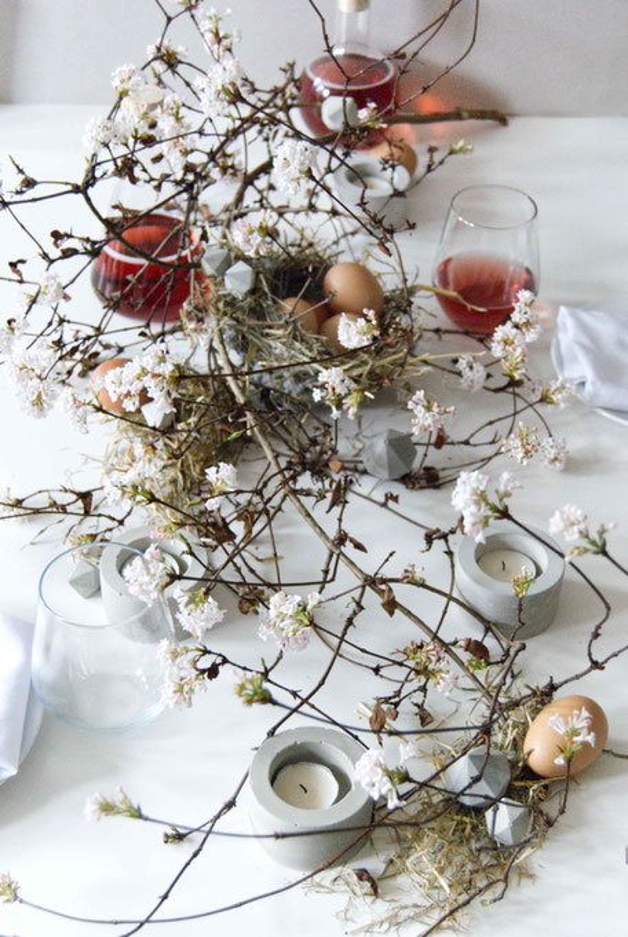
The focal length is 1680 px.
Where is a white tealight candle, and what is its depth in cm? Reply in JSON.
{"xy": [306, 786], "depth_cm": 102.6}
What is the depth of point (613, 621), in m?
1.164
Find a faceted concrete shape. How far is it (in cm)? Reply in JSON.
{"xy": [478, 778], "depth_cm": 99.4}
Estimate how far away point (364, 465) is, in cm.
128.6
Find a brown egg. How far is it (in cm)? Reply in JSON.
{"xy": [552, 739], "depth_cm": 103.0}
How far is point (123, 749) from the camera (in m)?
1.069
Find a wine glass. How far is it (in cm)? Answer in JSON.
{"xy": [97, 643], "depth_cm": 101.1}
